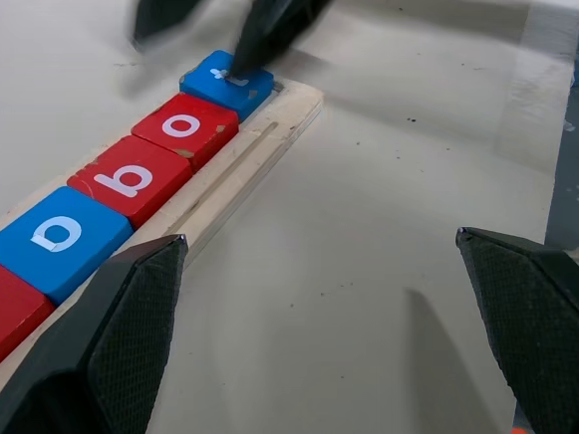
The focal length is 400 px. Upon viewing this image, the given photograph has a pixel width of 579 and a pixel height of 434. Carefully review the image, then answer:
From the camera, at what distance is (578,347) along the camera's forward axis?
0.060 m

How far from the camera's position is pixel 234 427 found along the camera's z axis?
0.096m

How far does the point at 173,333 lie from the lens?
4.37 inches

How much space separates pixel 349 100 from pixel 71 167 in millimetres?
126

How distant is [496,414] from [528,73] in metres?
0.190

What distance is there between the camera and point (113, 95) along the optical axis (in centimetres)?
18.9

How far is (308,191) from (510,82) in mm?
138

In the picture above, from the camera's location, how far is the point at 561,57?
228 millimetres

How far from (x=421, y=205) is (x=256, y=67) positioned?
0.275 ft

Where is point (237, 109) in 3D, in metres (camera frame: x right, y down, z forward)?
(-0.022, -0.045, 0.164)

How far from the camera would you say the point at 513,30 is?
24.7 centimetres

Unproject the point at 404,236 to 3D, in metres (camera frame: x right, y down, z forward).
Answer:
(0.040, 0.007, 0.137)

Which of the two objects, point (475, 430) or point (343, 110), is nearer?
point (475, 430)

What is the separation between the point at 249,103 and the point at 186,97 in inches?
1.06

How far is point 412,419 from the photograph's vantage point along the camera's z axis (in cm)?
9.8

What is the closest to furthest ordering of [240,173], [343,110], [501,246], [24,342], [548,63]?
1. [501,246]
2. [24,342]
3. [240,173]
4. [343,110]
5. [548,63]

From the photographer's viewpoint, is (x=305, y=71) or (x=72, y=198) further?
(x=305, y=71)

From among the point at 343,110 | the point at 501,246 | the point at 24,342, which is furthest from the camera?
the point at 343,110

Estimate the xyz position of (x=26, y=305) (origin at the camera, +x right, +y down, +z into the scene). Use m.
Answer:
(-0.073, 0.024, 0.107)

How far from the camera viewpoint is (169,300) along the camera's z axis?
0.092 metres

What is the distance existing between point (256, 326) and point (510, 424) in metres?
0.071

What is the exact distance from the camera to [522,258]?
7.6 cm
